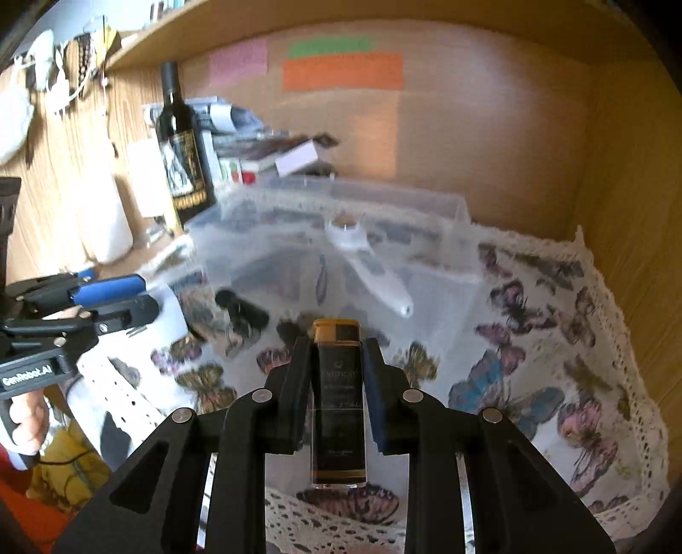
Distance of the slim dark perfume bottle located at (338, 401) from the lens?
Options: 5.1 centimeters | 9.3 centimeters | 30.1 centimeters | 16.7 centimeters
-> 9.3 centimeters
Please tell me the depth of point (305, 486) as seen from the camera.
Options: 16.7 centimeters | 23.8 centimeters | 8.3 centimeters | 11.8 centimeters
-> 11.8 centimeters
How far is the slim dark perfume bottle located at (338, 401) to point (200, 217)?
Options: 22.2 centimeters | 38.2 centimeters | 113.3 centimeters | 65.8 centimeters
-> 22.2 centimeters
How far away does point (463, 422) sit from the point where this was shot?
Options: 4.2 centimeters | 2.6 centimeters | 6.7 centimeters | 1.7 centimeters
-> 6.7 centimeters
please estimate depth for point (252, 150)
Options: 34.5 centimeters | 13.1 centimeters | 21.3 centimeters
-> 34.5 centimeters
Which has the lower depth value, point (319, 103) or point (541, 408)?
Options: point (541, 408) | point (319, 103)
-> point (541, 408)
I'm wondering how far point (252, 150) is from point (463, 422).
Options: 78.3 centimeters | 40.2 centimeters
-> 40.2 centimeters
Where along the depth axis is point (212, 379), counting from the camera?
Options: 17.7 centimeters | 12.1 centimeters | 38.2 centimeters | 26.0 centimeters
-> 17.7 centimeters
